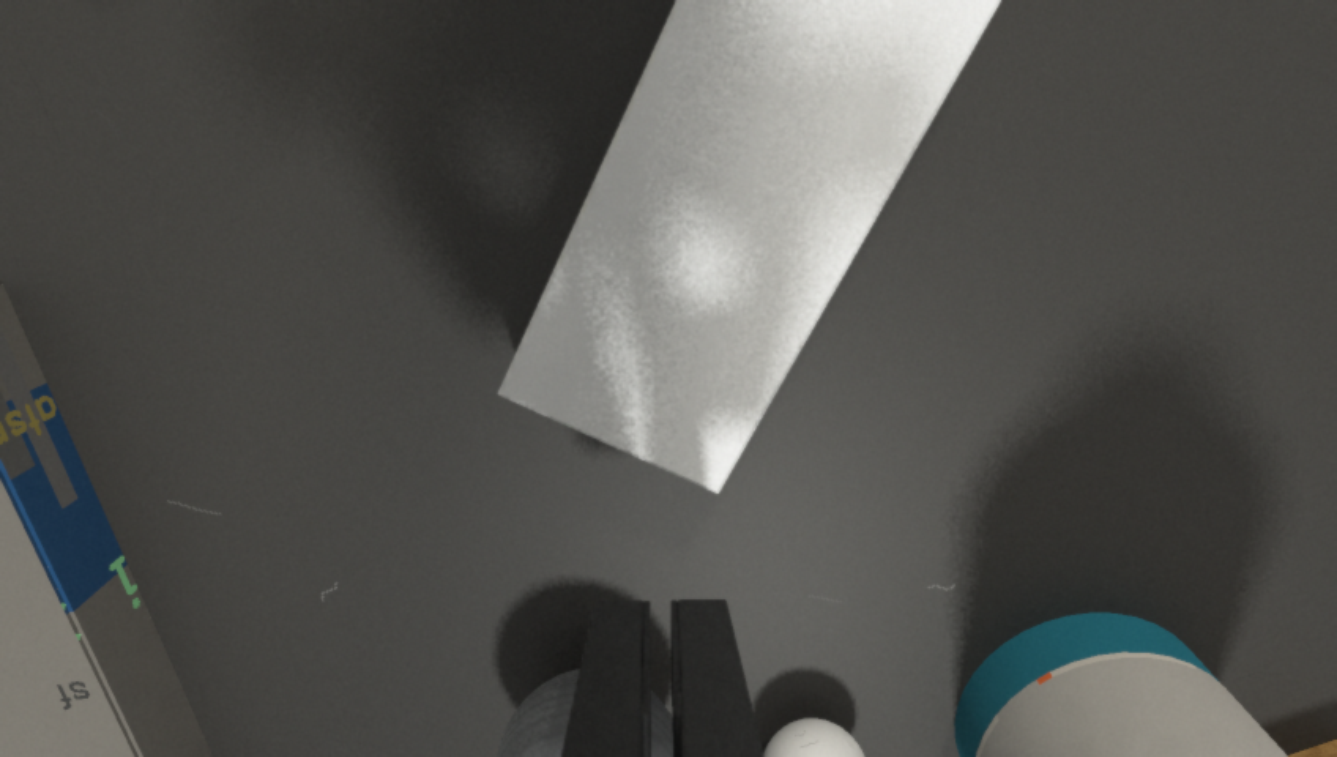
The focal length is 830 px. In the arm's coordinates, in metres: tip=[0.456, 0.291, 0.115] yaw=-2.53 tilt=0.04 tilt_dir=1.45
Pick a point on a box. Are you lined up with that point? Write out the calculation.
Box: pixel (732, 216)
Where the gripper would land: (664, 517)
Gap right in the image ≈ 0.013 m
Gap up in the image ≈ 0.072 m
Image right, in the arm's axes = (cos(yaw), sin(yaw)) = (cos(-2.53), sin(-2.53)) = (-0.819, -0.574)
Image up, in the arm's axes = (-sin(yaw), cos(yaw)) = (0.574, -0.819)
Move = gap right * image right + gap up * image up = 0.013 * (-0.819, -0.574) + 0.072 * (0.574, -0.819) = (0.031, -0.066) m
New position = tip + move = (0.456, 0.291) + (0.031, -0.066) = (0.487, 0.225) m
Distance to move = sqrt(0.031^2 + (-0.066)^2) = 0.073 m
Lined up (within 0.02 m)? 0.073 >= 0.02, so no
